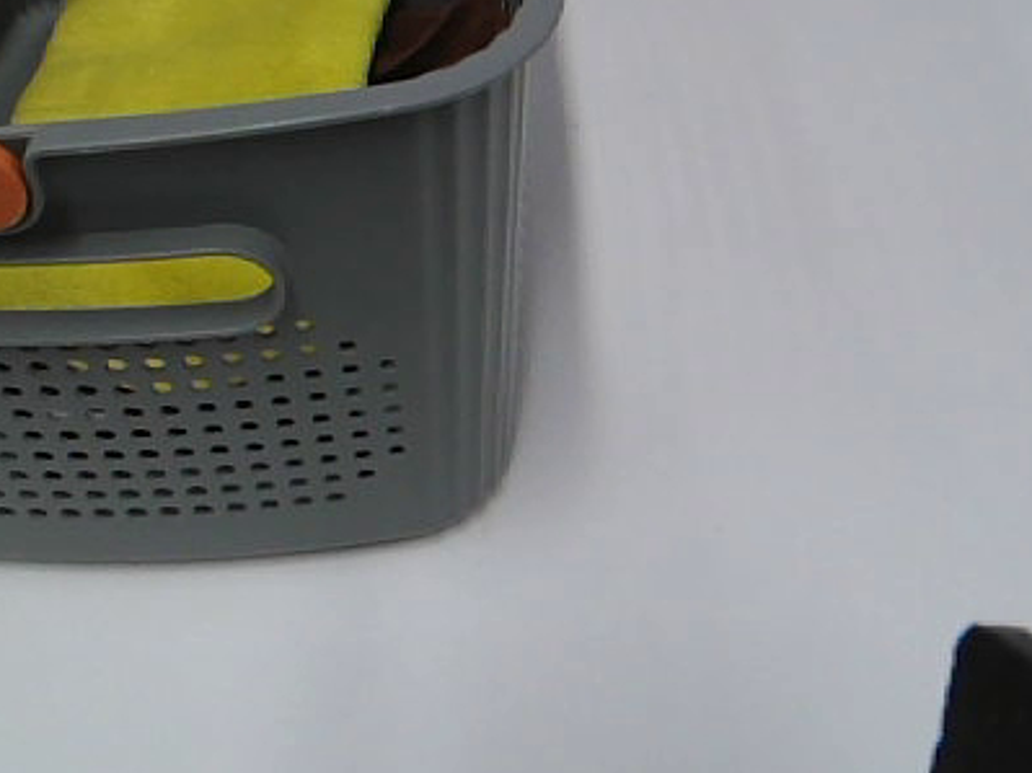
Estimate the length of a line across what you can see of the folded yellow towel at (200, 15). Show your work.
True span ~ 13.3 cm
Endpoints: (66, 0), (380, 36)
Span in pixels = sqrt((380 - 66)**2 + (36 - 0)**2) = 316 px
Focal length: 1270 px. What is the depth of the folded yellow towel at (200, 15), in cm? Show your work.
Depth = focal length * true span / span in pixels = 1270 * 13.3 / 316 = 53.5 cm
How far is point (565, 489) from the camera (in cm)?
41.4
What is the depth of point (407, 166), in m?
0.27
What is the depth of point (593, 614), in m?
0.39
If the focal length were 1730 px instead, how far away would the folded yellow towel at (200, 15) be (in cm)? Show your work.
Depth = focal length * true span / span in pixels = 1730 * 13.3 / 316 = 72.8 cm
